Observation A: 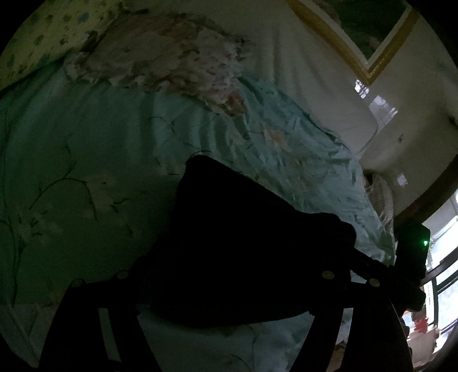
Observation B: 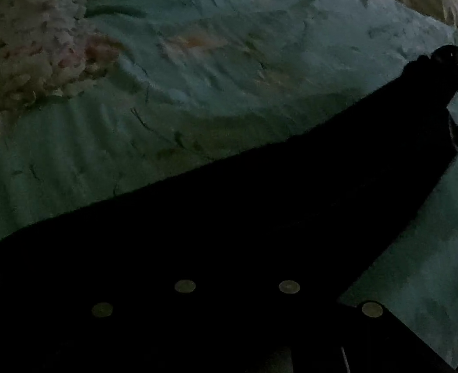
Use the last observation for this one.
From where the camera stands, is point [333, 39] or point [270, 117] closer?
point [270, 117]
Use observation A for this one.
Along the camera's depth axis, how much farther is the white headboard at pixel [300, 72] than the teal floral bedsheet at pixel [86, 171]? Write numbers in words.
thirty-one centimetres
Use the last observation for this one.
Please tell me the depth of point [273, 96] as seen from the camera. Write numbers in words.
thirty-one centimetres
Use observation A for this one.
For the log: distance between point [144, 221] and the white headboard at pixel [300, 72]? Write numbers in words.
sixty-six centimetres
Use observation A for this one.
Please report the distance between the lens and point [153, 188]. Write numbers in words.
twenty-one centimetres
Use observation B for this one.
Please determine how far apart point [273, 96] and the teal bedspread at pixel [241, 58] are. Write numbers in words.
ten centimetres
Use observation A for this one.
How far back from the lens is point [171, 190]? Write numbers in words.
twenty-two centimetres
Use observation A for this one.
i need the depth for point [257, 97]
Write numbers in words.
fifty centimetres
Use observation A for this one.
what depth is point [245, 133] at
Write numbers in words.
thirty-eight centimetres
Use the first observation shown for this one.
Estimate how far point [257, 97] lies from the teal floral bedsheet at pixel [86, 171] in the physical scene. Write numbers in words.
fifty-one centimetres
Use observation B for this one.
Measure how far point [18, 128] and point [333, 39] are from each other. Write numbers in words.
fifty centimetres
